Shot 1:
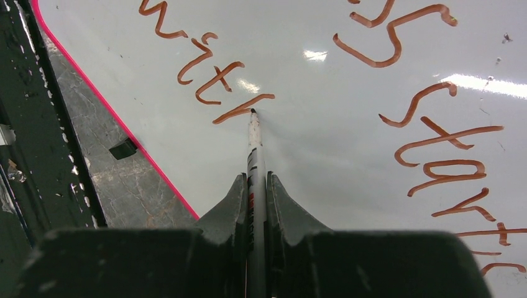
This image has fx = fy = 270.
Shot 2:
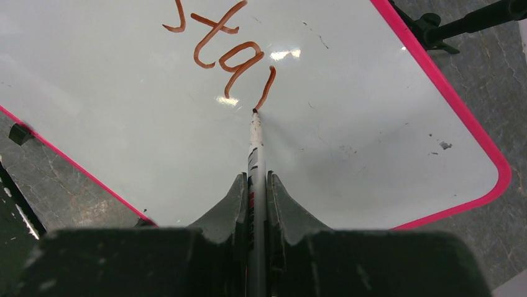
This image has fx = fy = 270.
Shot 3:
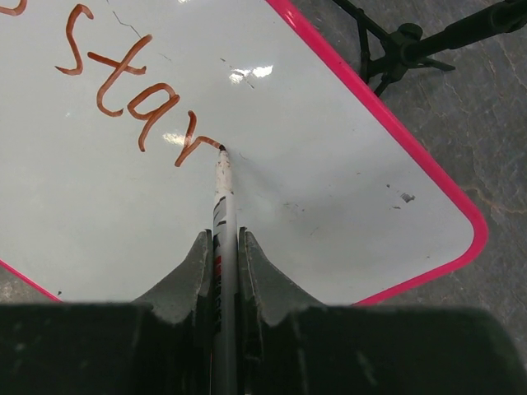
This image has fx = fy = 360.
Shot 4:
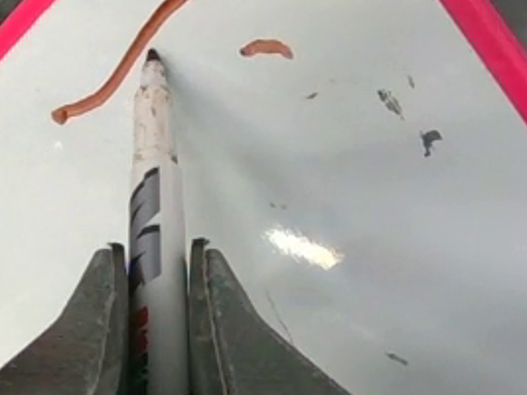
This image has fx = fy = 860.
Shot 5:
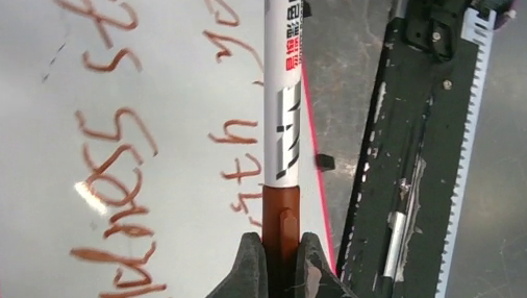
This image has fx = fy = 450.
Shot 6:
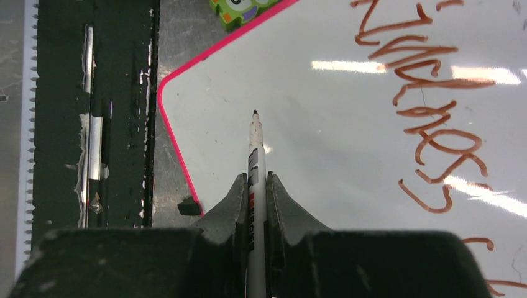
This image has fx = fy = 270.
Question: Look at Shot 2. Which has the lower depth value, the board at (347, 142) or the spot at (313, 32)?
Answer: spot at (313, 32)

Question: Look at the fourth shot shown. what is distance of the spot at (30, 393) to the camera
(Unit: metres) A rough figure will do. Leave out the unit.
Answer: 0.08

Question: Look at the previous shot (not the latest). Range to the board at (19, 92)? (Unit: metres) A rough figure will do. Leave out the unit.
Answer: 0.21

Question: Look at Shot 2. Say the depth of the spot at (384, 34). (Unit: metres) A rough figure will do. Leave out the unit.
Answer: 0.14

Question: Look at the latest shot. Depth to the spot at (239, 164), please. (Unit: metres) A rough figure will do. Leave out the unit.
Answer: 0.25

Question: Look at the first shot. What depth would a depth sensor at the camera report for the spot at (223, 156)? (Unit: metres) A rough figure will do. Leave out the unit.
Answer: 0.21

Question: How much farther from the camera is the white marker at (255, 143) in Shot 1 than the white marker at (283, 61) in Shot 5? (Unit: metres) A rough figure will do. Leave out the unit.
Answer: 0.03

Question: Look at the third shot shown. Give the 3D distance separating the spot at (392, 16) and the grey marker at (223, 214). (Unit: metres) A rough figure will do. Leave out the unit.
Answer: 0.36

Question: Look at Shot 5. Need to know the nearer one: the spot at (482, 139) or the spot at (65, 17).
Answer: spot at (65, 17)

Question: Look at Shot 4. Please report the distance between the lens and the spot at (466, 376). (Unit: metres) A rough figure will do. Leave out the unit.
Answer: 0.17

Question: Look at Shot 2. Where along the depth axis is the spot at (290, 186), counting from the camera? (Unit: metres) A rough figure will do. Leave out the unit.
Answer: 0.21

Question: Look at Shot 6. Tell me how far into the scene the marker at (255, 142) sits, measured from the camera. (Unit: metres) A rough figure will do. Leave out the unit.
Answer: 0.16

